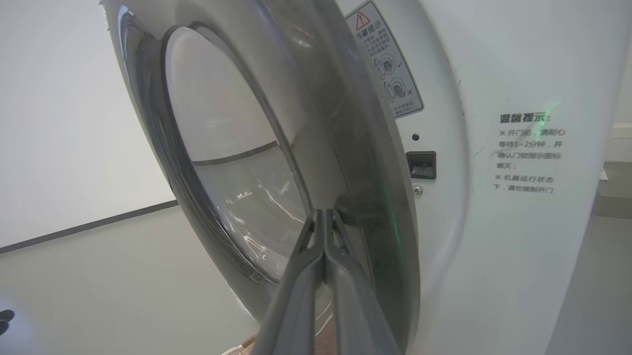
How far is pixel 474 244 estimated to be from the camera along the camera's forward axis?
160 mm

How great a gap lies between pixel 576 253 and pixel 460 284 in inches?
2.93

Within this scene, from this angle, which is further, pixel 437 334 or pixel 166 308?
pixel 166 308

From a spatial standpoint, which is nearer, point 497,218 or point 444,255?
point 497,218

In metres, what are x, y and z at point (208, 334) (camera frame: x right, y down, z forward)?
(-0.273, 0.390, 0.585)

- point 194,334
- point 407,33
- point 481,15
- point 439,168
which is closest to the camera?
point 481,15

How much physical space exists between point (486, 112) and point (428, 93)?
0.037 metres

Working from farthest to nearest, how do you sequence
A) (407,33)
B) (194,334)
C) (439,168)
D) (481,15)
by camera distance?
(194,334), (439,168), (407,33), (481,15)

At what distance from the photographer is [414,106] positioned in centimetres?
16.1

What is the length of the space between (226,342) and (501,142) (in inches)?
26.02

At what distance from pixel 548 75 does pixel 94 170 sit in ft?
5.005

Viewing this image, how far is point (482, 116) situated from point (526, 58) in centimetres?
3.2

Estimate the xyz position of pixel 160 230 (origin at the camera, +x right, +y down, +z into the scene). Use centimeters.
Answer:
(-78.1, 25.7, 117.2)

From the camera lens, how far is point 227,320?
613mm

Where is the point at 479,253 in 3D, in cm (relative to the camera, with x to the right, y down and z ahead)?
(10.9, 5.1, 16.0)

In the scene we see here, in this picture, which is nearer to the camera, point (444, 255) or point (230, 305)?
point (444, 255)

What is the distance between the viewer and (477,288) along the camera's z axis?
0.564 feet

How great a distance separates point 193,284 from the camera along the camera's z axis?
76.2cm

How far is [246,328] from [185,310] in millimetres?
224

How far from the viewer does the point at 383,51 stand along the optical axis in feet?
0.515

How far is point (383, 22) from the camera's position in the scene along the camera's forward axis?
14.9 centimetres

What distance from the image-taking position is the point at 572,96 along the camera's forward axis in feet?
0.339

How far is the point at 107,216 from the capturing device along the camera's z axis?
1.153m
